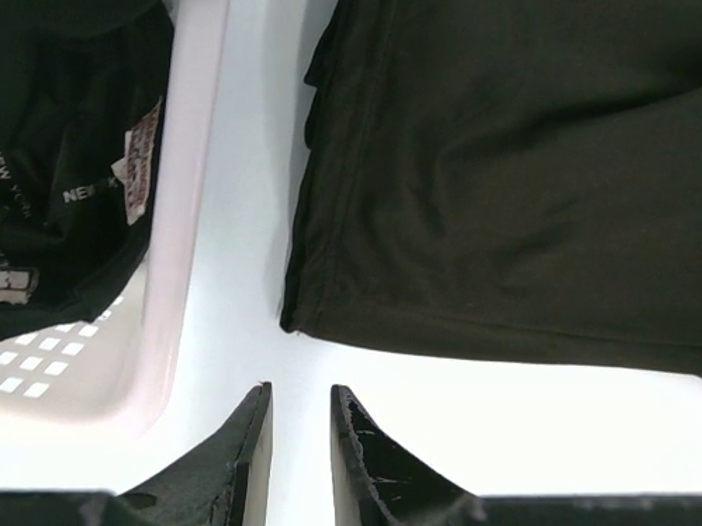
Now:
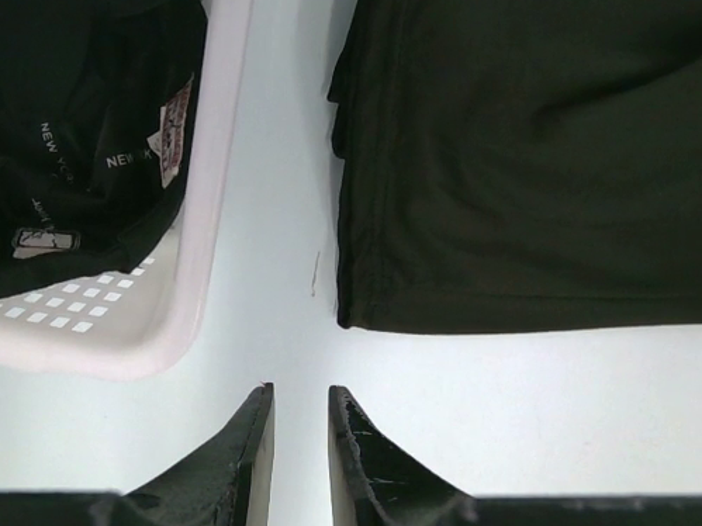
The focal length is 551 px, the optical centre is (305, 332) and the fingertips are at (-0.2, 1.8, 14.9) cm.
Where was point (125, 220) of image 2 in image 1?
[85, 265]
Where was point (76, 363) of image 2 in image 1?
[33, 433]
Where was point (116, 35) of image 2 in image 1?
[70, 54]
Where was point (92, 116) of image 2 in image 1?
[47, 141]
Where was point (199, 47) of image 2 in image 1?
[166, 59]
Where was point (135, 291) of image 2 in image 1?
[100, 340]
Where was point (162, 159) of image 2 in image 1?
[127, 192]
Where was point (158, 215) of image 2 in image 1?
[121, 262]
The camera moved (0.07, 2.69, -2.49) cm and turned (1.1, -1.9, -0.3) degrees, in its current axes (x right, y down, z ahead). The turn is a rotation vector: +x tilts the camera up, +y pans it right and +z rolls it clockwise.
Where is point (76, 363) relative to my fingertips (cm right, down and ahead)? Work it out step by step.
In image 1: (33, 433)
Lens distortion: small
Corrected for the turn = (33, 433) rotated by (-1.1, 1.9, 0.3) degrees = (54, 441)
Parallax in y = 441 - 363 = 78 px
Pixels from centre = 441 - 332 = 109 px
Depth = (focal length * move down - pixels from centre * move ahead) / parallax = (551 * 2.69 - 109 * (-2.49)) / 78 = (1482.19 - (-271.41)) / 78 = 1753.6 / 78 = 22.5 cm
Right of the camera = (x - centre x) * depth / focal length = (76 - 305) * 22.5 / 551 = -9.4 cm
Down from the camera = (y - centre y) * depth / focal length = (363 - 332) * 22.5 / 551 = 1.3 cm
Offset = (right, down, depth) - fingertips = (-9.4, 1.3, 22.5) - (-0.2, 1.8, 14.9) = (-9.2, -0.5, 7.6) cm
Between the fingers? no
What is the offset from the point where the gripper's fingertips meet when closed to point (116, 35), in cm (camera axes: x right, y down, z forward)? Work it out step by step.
In image 1: (70, 54)
Lens distortion: small
Corrected for the turn = (70, 54) rotated by (-1.1, 1.9, 0.3) degrees = (95, 70)
Parallax in y = 70 - 35 = 35 px
Pixels from centre = 70 - 332 = -262 px
Depth = (focal length * move down - pixels from centre * move ahead) / parallax = (551 * 2.69 - (-262) * (-2.49)) / 35 = (1482.19 - 652.38) / 35 = 829.81 / 35 = 23.7 cm
Right of the camera ~ -8.3 cm
Down from the camera ~ -12.9 cm
Offset = (right, down, depth) - fingertips = (-8.3, -12.9, 23.7) - (-0.2, 1.8, 14.9) = (-8.1, -14.7, 8.8) cm
Between the fingers? no
